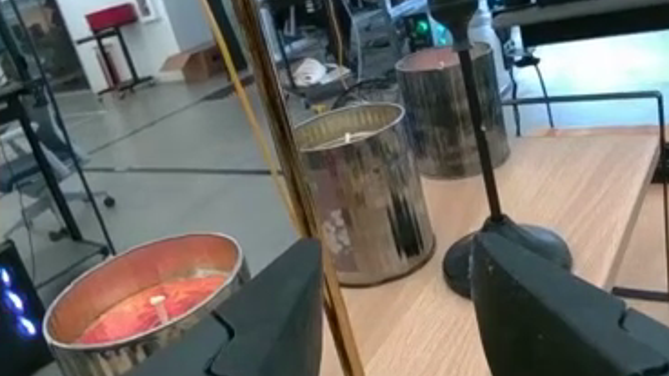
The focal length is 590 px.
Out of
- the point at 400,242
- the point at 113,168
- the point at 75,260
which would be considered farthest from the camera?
the point at 113,168

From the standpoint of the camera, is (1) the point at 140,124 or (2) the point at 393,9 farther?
(1) the point at 140,124

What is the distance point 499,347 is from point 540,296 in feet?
0.062

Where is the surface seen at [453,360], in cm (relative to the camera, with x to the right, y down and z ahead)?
(5.4, 7.9, 27.4)

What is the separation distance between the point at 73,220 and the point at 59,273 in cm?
40.8

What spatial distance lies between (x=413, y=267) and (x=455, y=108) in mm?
137

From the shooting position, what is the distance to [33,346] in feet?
7.480

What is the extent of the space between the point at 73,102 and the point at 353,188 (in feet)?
19.814

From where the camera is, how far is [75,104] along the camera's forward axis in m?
5.748

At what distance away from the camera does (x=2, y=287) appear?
84.49 inches

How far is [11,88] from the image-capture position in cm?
238.5

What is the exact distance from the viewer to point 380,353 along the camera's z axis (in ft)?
0.957

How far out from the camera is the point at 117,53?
5.581m

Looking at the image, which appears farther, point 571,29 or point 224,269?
point 571,29

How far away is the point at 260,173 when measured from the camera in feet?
11.985

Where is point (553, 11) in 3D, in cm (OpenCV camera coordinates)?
(37.2, -30.0, 97.9)

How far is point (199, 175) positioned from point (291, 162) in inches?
152.90

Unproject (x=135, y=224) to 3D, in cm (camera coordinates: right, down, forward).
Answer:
(-115.0, 20.7, 342.2)

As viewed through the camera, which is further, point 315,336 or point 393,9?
point 393,9

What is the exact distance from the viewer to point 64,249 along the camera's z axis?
3.077 meters

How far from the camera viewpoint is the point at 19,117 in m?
2.520

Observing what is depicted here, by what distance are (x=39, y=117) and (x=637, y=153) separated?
288.6 cm

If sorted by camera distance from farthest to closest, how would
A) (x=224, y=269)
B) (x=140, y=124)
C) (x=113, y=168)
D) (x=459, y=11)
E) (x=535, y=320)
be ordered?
(x=140, y=124), (x=113, y=168), (x=459, y=11), (x=224, y=269), (x=535, y=320)
